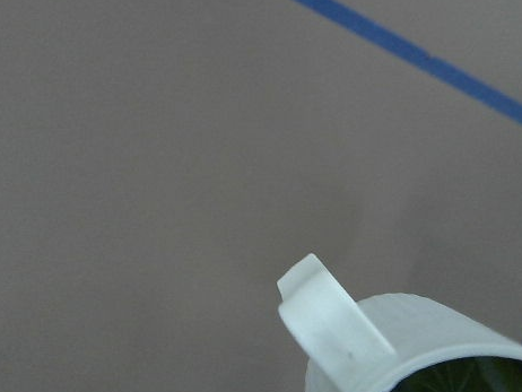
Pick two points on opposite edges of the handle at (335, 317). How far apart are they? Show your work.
Real span ≈ 2.3 cm
Edges: (302, 346), (354, 302)
Span in pixels = √((354 - 302)² + (346 - 302)²) = 68 px
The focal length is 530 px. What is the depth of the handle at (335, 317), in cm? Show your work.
Depth = focal length × real span / span in pixels = 530 × 2.3 / 68 = 17.9 cm
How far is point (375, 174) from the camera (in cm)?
28.3
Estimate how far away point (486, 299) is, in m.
0.30
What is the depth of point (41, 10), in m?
0.25
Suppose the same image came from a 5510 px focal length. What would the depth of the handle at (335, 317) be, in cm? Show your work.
Depth = focal length × real span / span in pixels = 5510 × 2.3 / 68 = 186.4 cm
